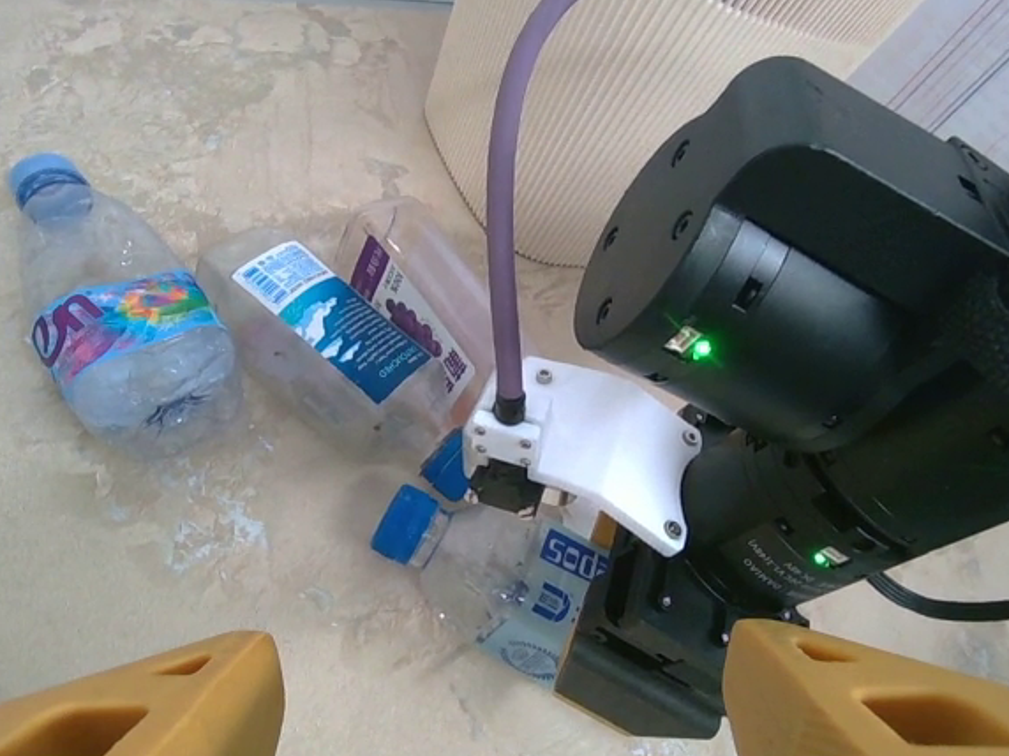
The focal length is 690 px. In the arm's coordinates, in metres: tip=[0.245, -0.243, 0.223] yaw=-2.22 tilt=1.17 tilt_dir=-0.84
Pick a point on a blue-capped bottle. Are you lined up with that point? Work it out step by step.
Blue-capped bottle: at (120, 330)
Spot straight below the gripper: below the picture
Error right in the picture ≈ -0.097 m
Error up in the picture ≈ 0.160 m
Picture right, in the arm's axes = (cos(yaw), sin(yaw)) = (cos(-2.22), sin(-2.22)) = (-0.605, -0.797)
Picture up, in the arm's axes = (-sin(yaw), cos(yaw)) = (0.797, -0.605)
Move = error right × picture right + error up × picture up = -0.097 × (-0.605, -0.797) + 0.160 × (0.797, -0.605) = (0.186, -0.019) m
Goal = tip + move = (0.245, -0.243) + (0.186, -0.019) = (0.431, -0.262) m
Length of the move = √(0.186² + (-0.019)²) = 0.187 m
Lined up (within 0.02 m)? 0.187 ≥ 0.02, so no
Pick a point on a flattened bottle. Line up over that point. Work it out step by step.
Flattened bottle: at (332, 321)
Spot straight below the gripper: below the picture
Error right in the picture ≈ -0.018 m
Error up in the picture ≈ 0.191 m
Picture right, in the arm's axes = (cos(yaw), sin(yaw)) = (cos(-2.22), sin(-2.22)) = (-0.605, -0.797)
Picture up, in the arm's axes = (-sin(yaw), cos(yaw)) = (0.797, -0.605)
Move = error right × picture right + error up × picture up = -0.018 × (-0.605, -0.797) + 0.191 × (0.797, -0.605) = (0.163, -0.101) m
Goal = tip + move = (0.245, -0.243) + (0.163, -0.101) = (0.408, -0.344) m
Length of the move = √(0.163² + (-0.101)²) = 0.192 m
Already lined up (within 0.02 m)? 0.192 ≥ 0.02, so no
